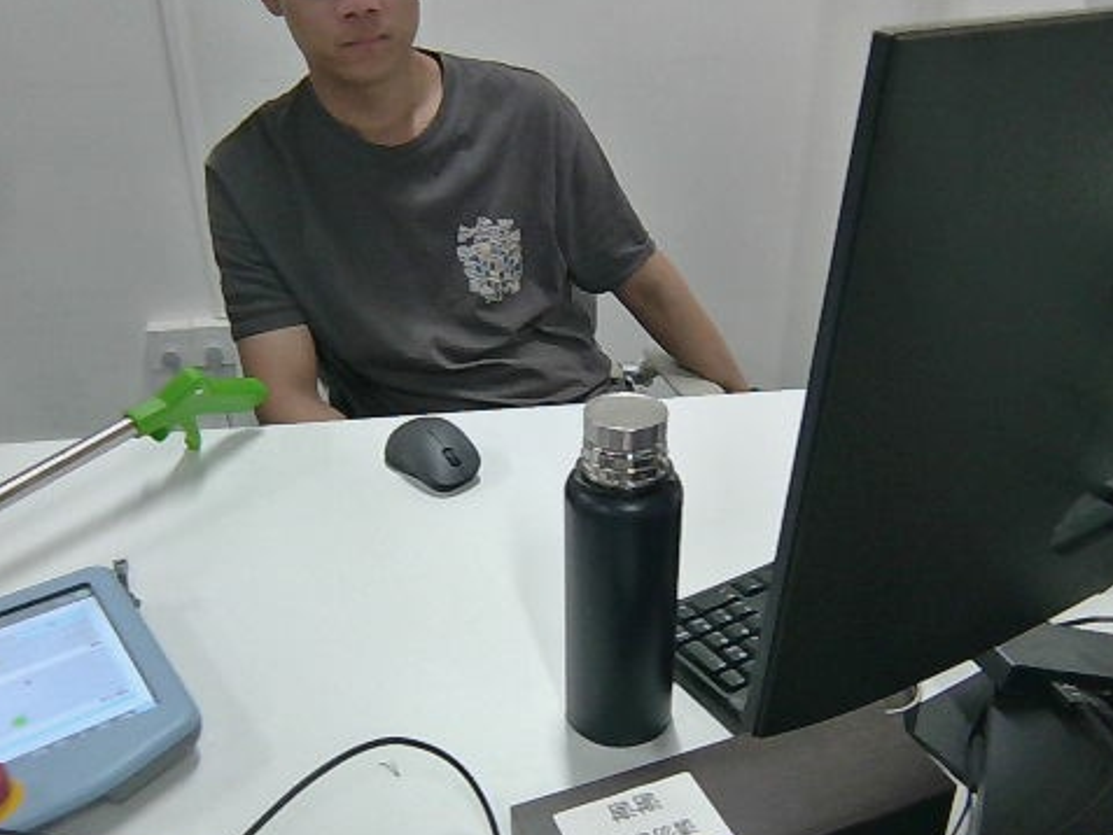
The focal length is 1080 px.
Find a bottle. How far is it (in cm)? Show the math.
Pixel: (619, 488)
Edge pixels: (565, 569), (677, 569)
Size in the image = 677 − 565 = 112 px
Real size ≈ 6.6 cm
Depth = focal length × real size / size in the image = 1080 × 6.6 / 112 = 63.6 cm
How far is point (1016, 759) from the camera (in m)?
0.630
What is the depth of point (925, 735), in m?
0.692
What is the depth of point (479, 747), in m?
0.693
